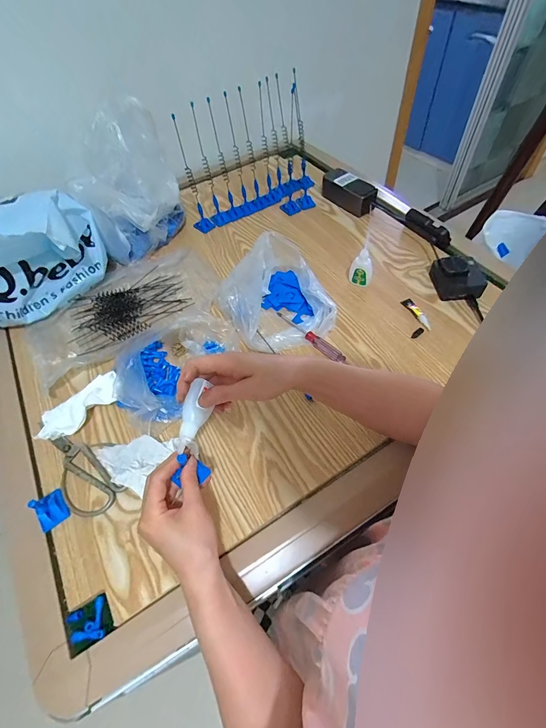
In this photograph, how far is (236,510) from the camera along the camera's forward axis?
0.440 metres

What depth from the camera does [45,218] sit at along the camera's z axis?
1.723 feet

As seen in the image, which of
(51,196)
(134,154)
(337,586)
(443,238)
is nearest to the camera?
(337,586)

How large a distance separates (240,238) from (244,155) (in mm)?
176

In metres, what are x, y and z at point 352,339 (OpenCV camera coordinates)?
(0.136, -0.042, 0.586)

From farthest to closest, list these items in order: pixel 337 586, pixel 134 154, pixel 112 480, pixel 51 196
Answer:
pixel 134 154, pixel 51 196, pixel 112 480, pixel 337 586

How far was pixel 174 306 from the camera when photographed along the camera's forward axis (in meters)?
0.651

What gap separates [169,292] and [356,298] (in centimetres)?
36.1

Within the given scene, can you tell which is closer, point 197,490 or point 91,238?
point 197,490

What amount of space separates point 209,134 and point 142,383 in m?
0.519

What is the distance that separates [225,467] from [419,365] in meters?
0.341

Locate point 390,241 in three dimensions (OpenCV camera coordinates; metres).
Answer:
(0.251, -0.263, 0.727)

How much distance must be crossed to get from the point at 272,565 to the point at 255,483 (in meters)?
0.098

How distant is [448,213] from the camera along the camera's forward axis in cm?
230.5

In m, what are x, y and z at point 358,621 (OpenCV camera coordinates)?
(0.066, 0.199, 0.263)

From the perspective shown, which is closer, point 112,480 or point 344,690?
point 344,690

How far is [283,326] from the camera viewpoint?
607 millimetres

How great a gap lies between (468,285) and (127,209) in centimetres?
62.2

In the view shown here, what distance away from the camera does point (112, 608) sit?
1.285 ft

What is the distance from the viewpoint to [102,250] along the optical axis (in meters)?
0.662

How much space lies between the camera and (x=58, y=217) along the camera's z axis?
21.24 inches

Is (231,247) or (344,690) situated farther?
(231,247)

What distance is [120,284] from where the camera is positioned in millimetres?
688
